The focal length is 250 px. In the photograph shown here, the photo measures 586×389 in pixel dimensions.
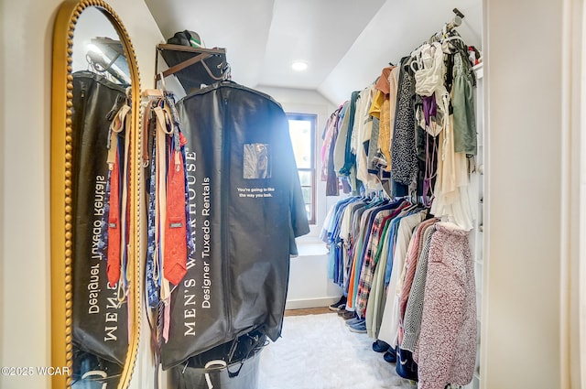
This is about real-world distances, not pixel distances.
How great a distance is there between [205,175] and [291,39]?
138cm

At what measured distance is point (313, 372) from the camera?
173 cm

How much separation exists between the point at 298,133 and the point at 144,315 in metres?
2.61

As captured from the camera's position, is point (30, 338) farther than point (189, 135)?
No

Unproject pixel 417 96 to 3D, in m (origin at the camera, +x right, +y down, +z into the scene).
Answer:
(0.69, -0.54, 1.35)

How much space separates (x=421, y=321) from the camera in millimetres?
1311

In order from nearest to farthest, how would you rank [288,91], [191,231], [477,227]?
[191,231], [477,227], [288,91]

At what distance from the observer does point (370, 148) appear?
164 cm

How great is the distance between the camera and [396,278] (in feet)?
4.99

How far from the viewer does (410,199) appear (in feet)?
6.03

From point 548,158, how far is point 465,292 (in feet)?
3.14

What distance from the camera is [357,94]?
6.54 ft

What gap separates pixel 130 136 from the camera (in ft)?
2.64

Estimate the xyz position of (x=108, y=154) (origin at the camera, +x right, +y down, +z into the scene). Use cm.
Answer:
(-51, -11, 68)

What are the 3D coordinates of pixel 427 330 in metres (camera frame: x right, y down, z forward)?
(0.68, 0.70, 1.25)

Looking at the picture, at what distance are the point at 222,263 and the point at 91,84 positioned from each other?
0.80 metres

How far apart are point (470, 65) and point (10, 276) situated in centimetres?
176

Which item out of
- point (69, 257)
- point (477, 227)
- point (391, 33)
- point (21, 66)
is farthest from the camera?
point (391, 33)

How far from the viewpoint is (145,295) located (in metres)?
0.95

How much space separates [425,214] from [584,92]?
120cm

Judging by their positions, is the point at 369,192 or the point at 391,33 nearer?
the point at 391,33

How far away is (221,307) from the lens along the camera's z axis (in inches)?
43.1

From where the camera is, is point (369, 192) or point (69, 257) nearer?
point (69, 257)
